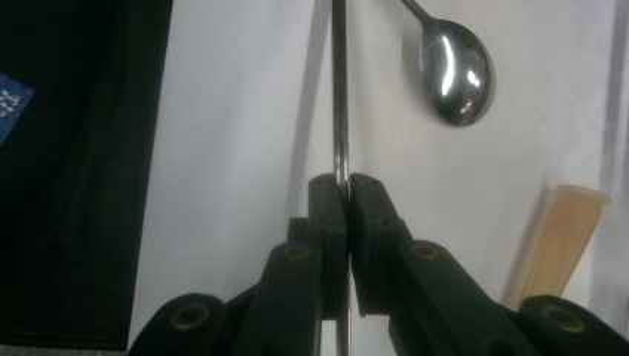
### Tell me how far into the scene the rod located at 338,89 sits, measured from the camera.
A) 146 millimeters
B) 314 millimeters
A

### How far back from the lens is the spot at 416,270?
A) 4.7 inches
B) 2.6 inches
B

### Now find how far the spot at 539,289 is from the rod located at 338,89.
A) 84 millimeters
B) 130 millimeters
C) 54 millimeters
B

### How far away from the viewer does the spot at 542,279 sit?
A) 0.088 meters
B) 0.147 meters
B

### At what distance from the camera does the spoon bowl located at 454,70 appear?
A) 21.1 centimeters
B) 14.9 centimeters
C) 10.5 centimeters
B

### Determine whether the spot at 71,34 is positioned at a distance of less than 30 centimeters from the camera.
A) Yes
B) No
A

